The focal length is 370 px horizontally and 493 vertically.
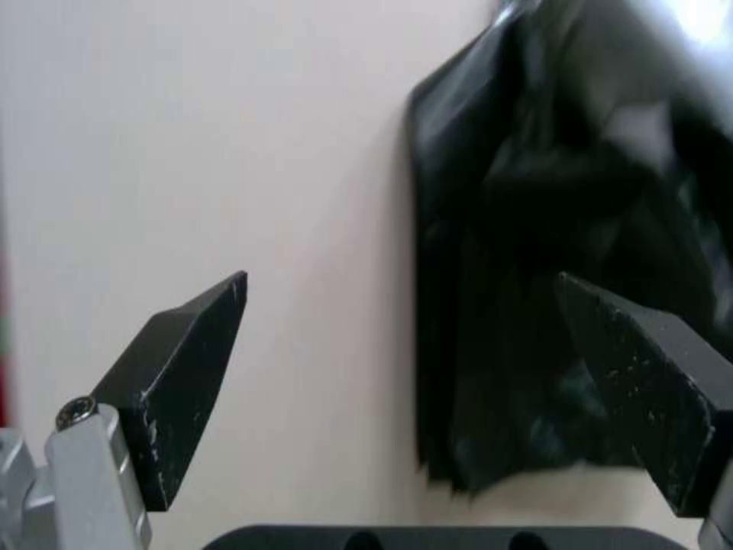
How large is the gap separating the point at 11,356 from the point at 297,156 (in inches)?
12.75

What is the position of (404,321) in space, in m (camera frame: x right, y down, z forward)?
(0.040, 0.039, 0.415)

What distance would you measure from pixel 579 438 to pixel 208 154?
42.9 cm

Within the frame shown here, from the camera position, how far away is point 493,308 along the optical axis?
1.178 ft

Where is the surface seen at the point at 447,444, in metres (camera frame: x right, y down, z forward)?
(0.075, 0.120, 0.351)

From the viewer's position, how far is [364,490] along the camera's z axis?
0.42 metres

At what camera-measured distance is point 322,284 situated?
1.328 feet

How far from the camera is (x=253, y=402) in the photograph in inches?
15.86

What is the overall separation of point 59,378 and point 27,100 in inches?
8.12

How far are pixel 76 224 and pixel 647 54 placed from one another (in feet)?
1.82

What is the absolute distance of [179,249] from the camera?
386 millimetres

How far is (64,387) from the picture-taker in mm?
381

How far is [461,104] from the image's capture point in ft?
1.19

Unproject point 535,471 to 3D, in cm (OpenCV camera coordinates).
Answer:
(16.8, 14.7, 37.0)

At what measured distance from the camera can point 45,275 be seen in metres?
0.37

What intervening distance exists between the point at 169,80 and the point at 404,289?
0.29 meters

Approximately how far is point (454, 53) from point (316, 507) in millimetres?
409

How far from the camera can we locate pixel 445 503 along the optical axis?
42.8 centimetres
